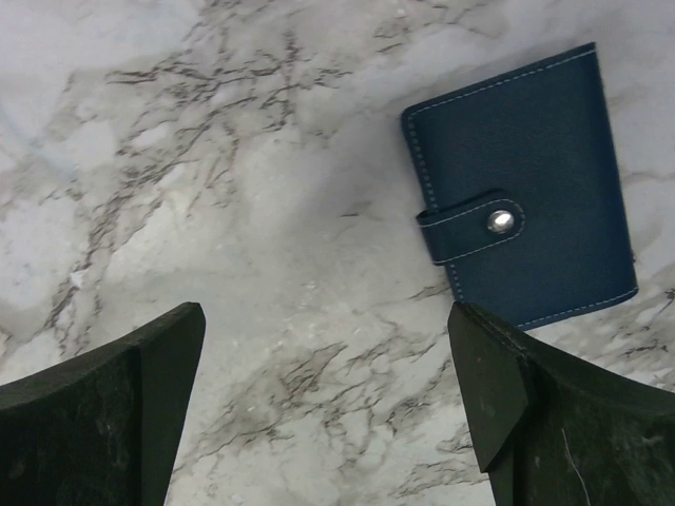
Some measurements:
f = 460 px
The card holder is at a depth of 17.8 cm.
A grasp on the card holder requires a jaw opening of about 7.5 cm.
